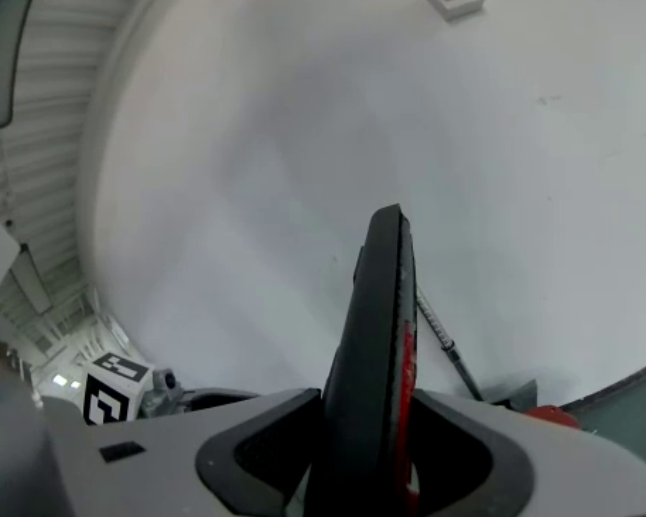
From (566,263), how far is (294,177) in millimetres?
704

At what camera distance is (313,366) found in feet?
2.558

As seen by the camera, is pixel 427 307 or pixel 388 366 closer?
pixel 388 366

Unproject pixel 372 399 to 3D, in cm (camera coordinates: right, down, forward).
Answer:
(1.8, 5.5, 7.1)

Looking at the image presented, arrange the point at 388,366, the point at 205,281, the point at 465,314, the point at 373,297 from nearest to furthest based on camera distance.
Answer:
the point at 388,366 → the point at 373,297 → the point at 465,314 → the point at 205,281

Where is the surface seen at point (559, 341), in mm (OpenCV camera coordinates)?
(680, 226, 355)

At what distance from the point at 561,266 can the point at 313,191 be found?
64.2cm

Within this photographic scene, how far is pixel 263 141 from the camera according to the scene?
0.526 meters

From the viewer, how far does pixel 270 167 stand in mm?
543

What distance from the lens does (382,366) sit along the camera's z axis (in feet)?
0.259

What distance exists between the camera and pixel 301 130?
1.569 feet

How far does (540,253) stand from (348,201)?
475 mm

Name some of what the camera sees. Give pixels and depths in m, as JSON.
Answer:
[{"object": "black floor nozzle", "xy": [372, 355], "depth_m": 0.084}]

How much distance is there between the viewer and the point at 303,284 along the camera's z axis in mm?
636

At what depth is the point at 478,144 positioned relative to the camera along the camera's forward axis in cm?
33.6

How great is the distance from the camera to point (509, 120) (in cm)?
29.0

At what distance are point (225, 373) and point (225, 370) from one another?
3.9cm

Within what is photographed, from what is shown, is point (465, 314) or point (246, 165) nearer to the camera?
point (465, 314)
